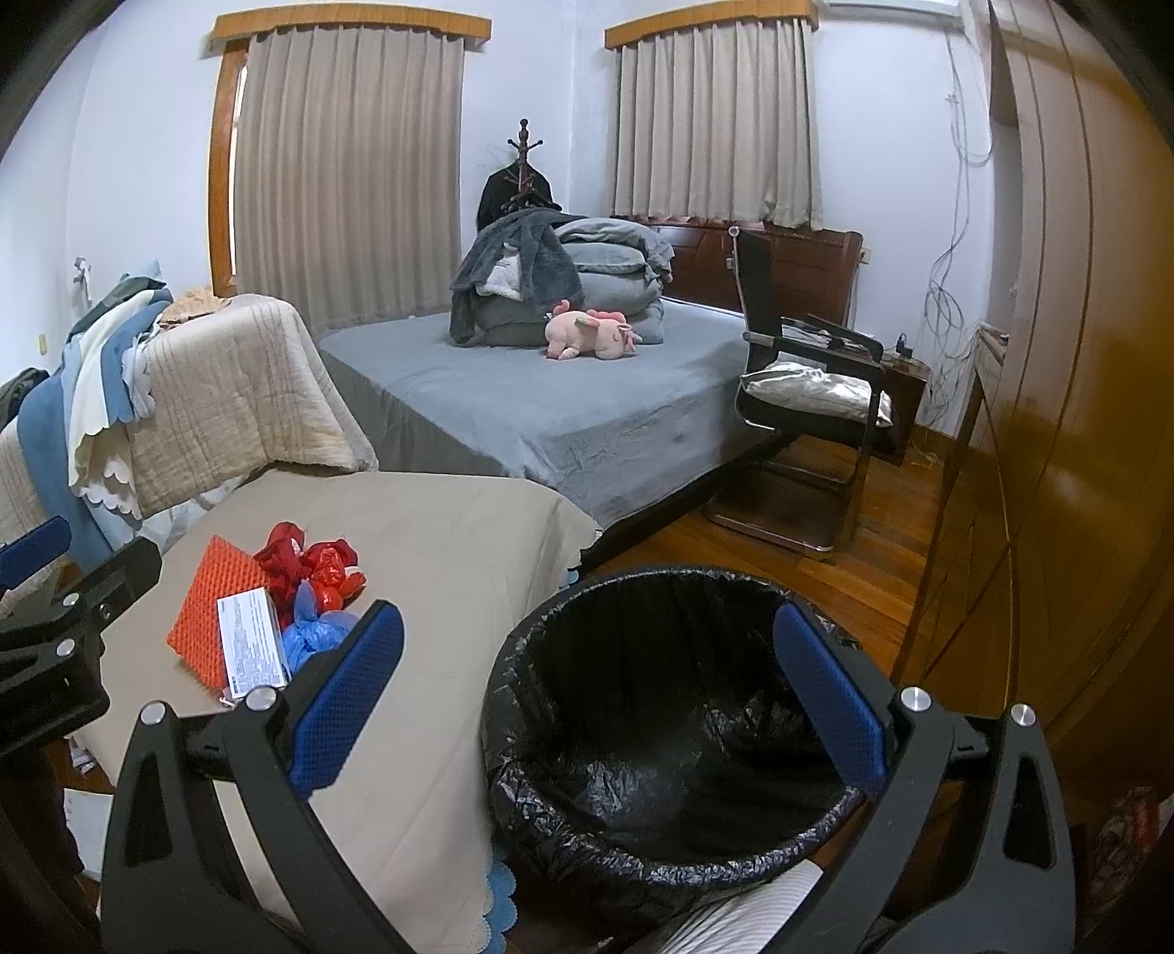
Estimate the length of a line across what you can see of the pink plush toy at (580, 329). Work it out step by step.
Real size ≈ 28.4 cm
Endpoints: (545, 329), (632, 329)
Apparent size = 632 - 545 = 87 px
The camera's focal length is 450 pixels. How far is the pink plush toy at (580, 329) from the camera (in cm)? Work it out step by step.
Depth = focal length * real size / apparent size = 450 * 28.4 / 87 = 146.9 cm
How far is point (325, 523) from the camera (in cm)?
55.1
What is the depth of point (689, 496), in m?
1.47
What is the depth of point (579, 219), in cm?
153.1
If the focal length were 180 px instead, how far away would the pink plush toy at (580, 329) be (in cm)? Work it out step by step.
Depth = focal length * real size / apparent size = 180 * 28.4 / 87 = 58.8 cm
